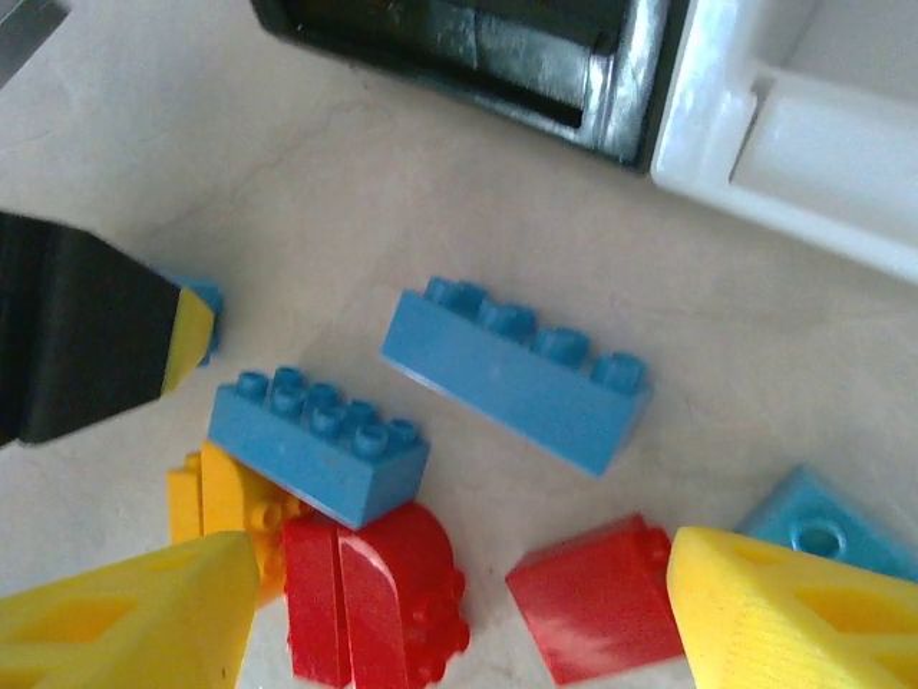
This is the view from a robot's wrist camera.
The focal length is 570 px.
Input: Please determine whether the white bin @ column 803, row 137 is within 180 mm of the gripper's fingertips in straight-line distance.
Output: yes
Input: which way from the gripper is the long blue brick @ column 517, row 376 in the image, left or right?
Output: right
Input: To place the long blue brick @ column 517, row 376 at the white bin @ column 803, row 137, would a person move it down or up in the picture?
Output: up
